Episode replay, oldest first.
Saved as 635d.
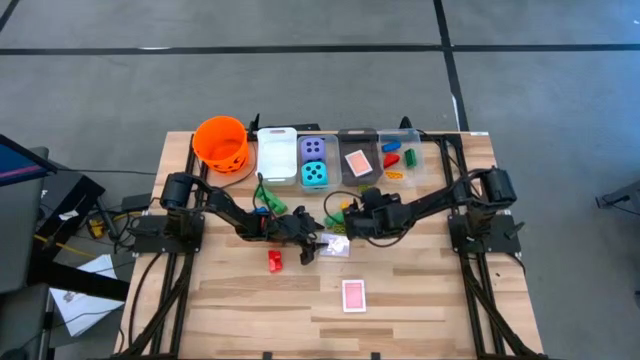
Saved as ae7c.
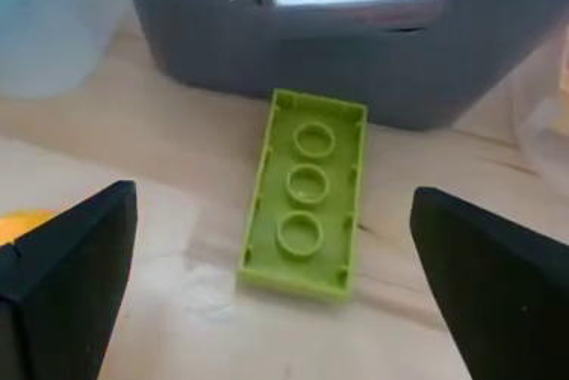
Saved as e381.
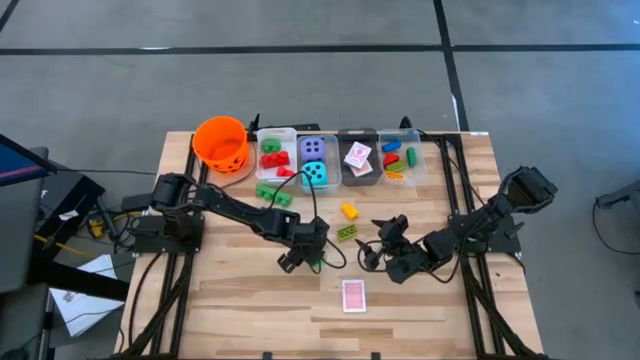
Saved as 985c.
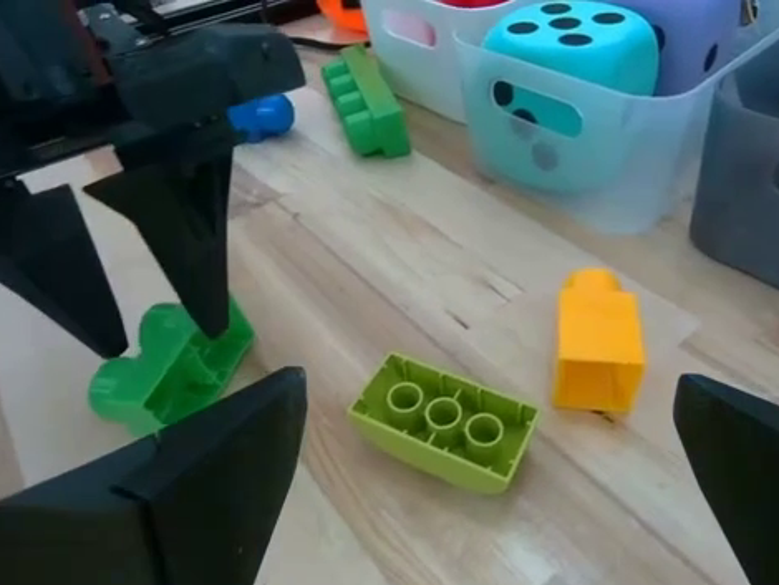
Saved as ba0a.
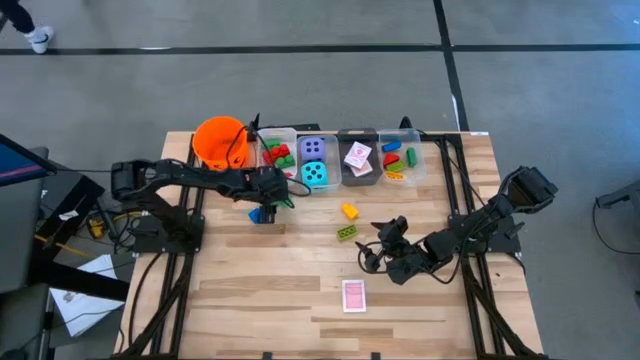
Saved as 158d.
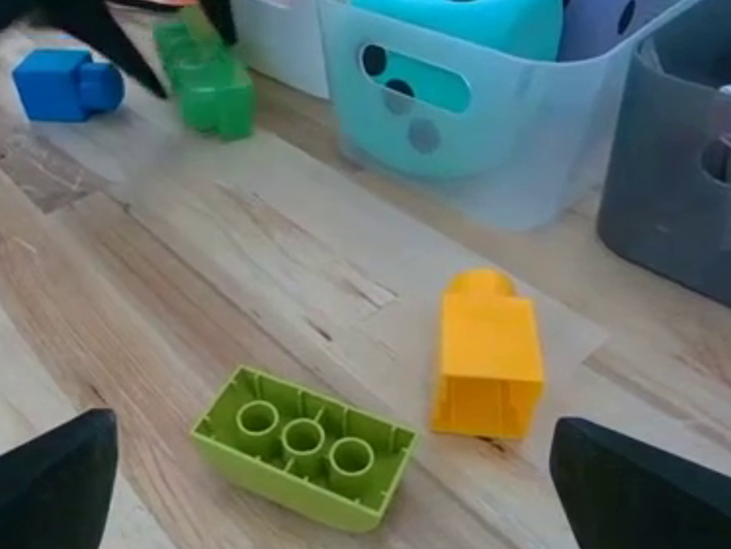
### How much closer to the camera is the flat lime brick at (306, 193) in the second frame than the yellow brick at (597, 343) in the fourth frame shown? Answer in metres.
0.047 metres

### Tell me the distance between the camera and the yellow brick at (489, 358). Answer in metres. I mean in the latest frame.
roughly 0.200 metres

